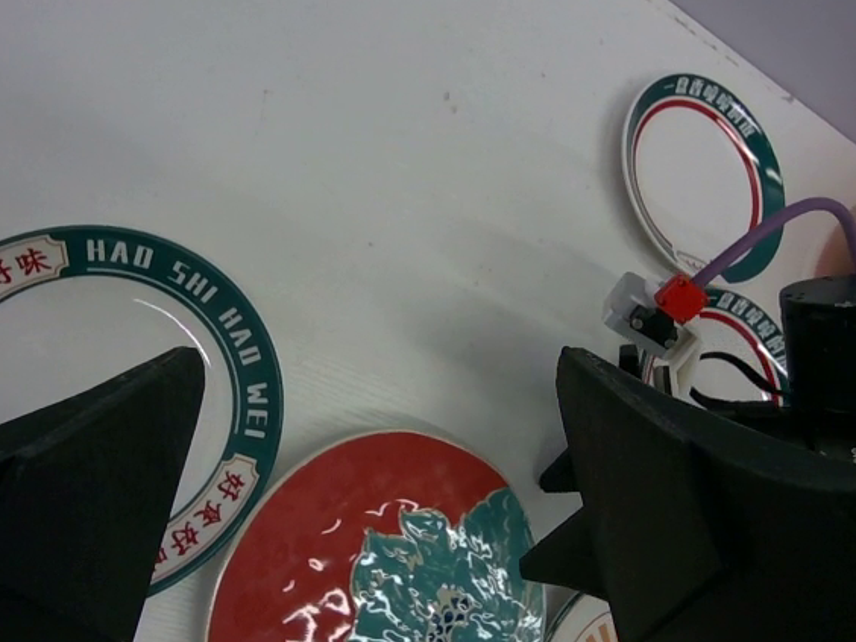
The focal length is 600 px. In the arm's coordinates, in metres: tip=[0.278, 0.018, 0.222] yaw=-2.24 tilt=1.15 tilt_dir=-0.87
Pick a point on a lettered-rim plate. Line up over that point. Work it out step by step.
Lettered-rim plate: pixel (239, 348)
Spot straight below the gripper: (246, 400)
Gap right in the image: about -0.006 m
Gap up in the image: about 0.030 m
Image right, in the arm's axes = (cos(yaw), sin(yaw)) = (cos(-2.24), sin(-2.24)) = (-0.620, -0.784)
Image up, in the arm's axes = (-sin(yaw), cos(yaw)) = (0.784, -0.620)
Move = gap right * image right + gap up * image up = -0.006 * (-0.620, -0.784) + 0.030 * (0.784, -0.620) = (0.027, -0.014) m
Goal = tip + move = (0.278, 0.018) + (0.027, -0.014) = (0.305, 0.004) m
Length of the move = sqrt(0.027^2 + (-0.014)^2) = 0.030 m
Lined up to begin with (within 0.02 m)? 0.030 >= 0.02, so no
